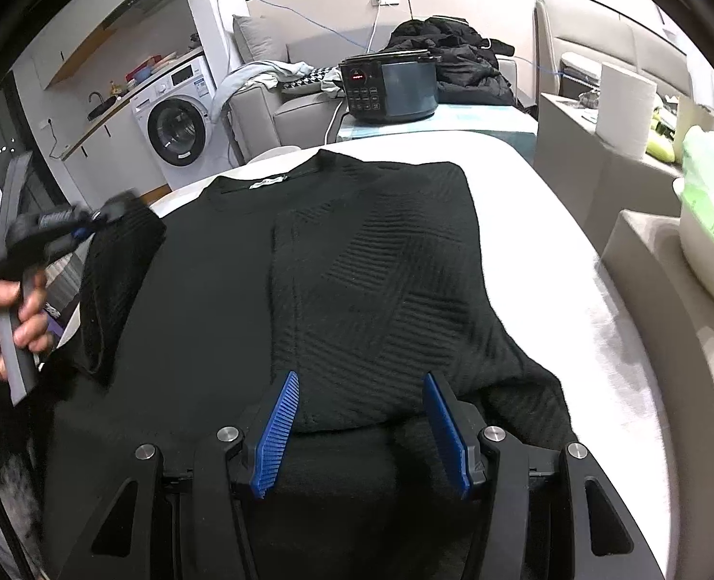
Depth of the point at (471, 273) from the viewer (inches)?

8.0 in

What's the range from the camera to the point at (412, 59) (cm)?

69.0 cm

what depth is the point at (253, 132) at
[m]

1.470 m

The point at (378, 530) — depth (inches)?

4.3 in

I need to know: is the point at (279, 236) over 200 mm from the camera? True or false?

true

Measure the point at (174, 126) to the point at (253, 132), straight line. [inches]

30.0 in

